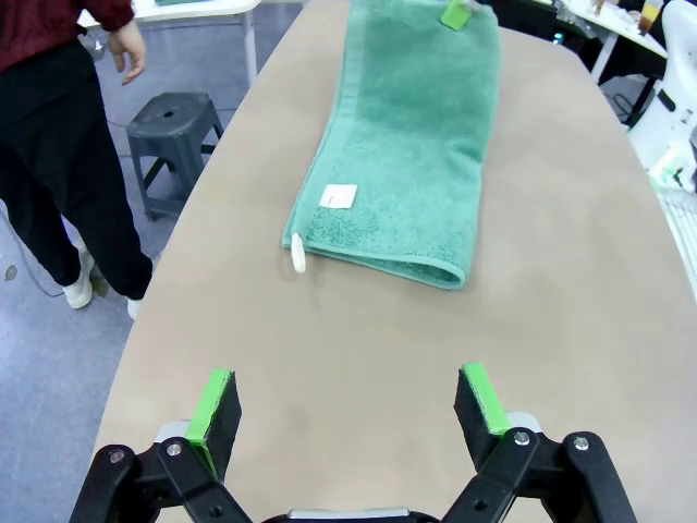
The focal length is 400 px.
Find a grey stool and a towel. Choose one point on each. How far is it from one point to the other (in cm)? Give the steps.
Grey stool: pixel (169, 120), depth ~ 116.8 cm
Towel: pixel (408, 142), depth ~ 41.2 cm
Gap in the image plane ~ 75.0 cm
Depth gap = 116.8 - 41.2 = 75.6 cm
Distance = sqrt(gap in the image plane**2 + depth gap**2) = sqrt(75.0**2 + 75.6**2) = 106.5 cm
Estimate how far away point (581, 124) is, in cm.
51.3
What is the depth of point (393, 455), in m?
0.259
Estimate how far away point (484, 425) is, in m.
0.101
